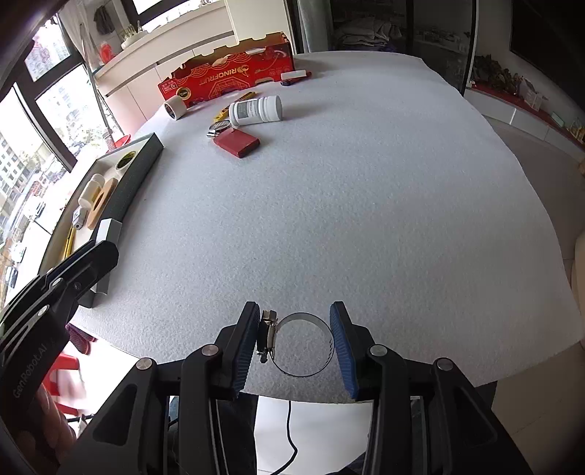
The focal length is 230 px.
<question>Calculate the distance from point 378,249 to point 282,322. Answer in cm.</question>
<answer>roughly 9.4 centimeters</answer>
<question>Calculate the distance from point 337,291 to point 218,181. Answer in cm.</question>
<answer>roughly 17.9 centimeters</answer>
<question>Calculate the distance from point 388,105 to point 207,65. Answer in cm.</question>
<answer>roughly 35.2 centimeters</answer>
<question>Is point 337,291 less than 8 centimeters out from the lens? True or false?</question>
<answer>False.</answer>
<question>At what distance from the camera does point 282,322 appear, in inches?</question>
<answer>5.9 inches from the camera.</answer>
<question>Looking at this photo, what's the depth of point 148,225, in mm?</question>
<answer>Somewhere near 228 millimeters.</answer>
